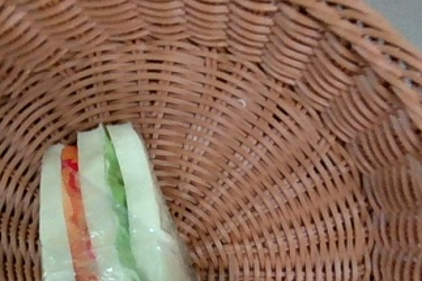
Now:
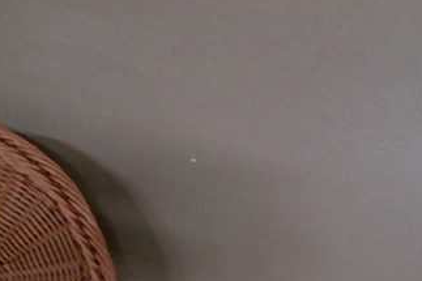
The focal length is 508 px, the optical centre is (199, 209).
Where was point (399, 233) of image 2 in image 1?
out of view
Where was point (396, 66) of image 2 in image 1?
out of view
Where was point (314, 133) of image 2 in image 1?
out of view
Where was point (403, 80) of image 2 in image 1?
out of view
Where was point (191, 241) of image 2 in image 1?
out of view
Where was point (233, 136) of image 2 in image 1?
out of view
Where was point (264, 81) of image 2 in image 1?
out of view
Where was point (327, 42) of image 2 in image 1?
out of view
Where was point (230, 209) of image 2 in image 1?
out of view
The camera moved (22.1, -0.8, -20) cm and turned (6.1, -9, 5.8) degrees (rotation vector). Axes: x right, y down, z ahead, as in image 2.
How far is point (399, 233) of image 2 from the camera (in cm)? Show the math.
Match in image 1: out of view, so can't triangulate
Depth by eye ~ 39.1 cm
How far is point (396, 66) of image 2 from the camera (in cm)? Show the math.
Match in image 1: out of view, so can't triangulate
Depth by eye ~ 37.6 cm
